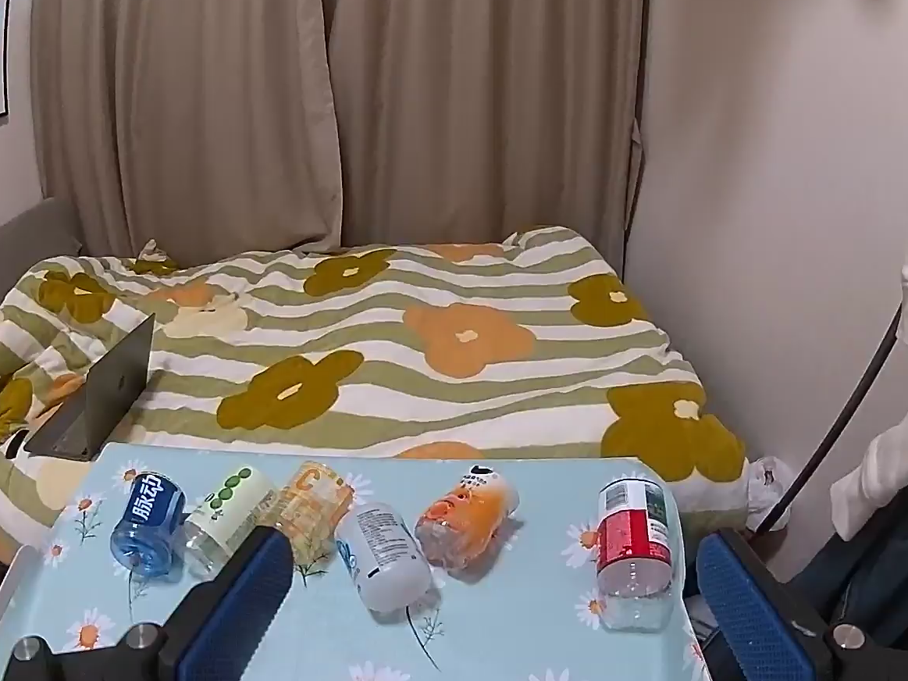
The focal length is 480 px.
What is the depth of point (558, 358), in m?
0.998
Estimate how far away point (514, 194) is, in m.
1.599
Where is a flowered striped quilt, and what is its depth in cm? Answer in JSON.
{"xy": [519, 347], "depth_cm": 103.5}
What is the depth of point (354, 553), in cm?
35.6
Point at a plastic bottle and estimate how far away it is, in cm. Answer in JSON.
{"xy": [458, 527], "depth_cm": 37.9}
